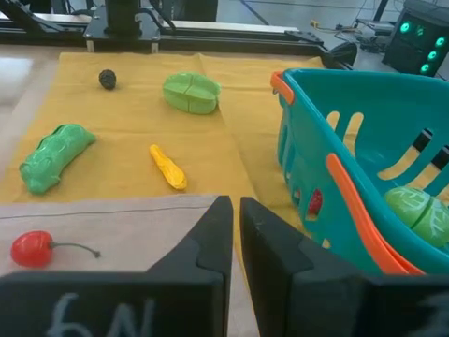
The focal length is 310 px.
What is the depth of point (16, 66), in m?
0.434
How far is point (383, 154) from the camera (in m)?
0.320
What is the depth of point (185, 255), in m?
0.066
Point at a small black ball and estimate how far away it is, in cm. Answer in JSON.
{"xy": [108, 79], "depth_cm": 39.9}
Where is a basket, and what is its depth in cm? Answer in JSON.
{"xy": [407, 103], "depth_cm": 29.3}
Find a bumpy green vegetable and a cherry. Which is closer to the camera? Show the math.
Bumpy green vegetable: at (64, 144), depth: about 27.6 cm
Cherry: at (33, 246), depth: about 20.0 cm
Comparison: 20.0 < 27.6
Answer: cherry
